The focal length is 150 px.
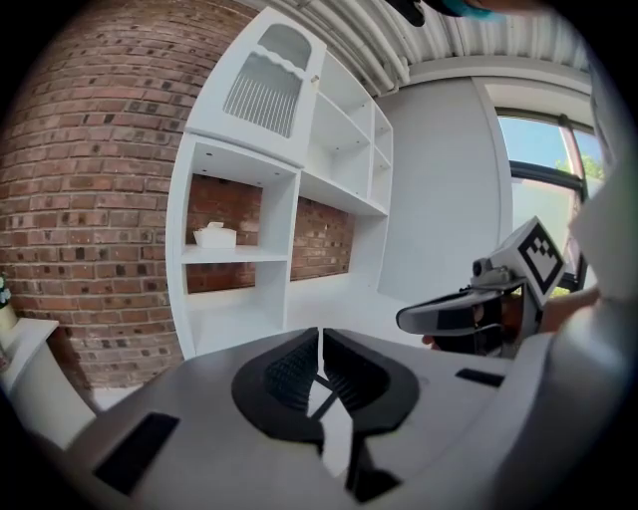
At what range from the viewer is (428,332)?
11.6 centimetres

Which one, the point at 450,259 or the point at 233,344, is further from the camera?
the point at 450,259

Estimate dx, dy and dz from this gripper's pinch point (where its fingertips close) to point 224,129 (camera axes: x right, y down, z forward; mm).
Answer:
(-201, -310, 119)

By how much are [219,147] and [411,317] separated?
1.421 feet

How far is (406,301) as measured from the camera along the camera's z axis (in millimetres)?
833

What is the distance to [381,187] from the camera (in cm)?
89.8

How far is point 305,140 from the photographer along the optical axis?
36.8 centimetres

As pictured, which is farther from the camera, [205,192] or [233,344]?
[205,192]

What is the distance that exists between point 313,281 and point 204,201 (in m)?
0.653

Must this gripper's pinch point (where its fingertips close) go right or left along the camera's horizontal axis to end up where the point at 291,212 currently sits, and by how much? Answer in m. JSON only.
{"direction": "left", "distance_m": 0.081}

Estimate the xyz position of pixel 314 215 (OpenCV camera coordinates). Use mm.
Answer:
(-22, -232, 893)

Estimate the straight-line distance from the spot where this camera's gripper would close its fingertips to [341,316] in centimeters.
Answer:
55.9

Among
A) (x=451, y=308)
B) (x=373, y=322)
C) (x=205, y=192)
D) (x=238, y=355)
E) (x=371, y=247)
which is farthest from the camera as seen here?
(x=371, y=247)

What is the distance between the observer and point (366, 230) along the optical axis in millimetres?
1003

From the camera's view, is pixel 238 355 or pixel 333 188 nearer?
pixel 238 355

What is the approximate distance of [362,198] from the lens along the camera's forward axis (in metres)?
0.645

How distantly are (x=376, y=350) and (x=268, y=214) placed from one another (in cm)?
51.3

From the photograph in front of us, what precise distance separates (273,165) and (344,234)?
85.8 centimetres

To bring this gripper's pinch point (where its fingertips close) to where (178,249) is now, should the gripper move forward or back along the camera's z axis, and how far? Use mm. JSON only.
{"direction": "forward", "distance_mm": 121}

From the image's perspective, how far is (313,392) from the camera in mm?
246

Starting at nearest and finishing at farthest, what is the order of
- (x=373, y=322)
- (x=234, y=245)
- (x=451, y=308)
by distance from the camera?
(x=451, y=308) < (x=234, y=245) < (x=373, y=322)

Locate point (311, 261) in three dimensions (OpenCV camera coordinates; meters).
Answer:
(-0.042, 0.047, 0.938)

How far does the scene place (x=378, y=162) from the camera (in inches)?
32.29

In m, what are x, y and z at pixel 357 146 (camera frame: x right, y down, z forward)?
(0.209, -0.573, 0.693)

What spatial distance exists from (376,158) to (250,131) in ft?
2.532

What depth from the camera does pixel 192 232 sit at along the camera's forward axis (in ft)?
1.533

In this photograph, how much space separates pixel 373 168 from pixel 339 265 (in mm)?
745
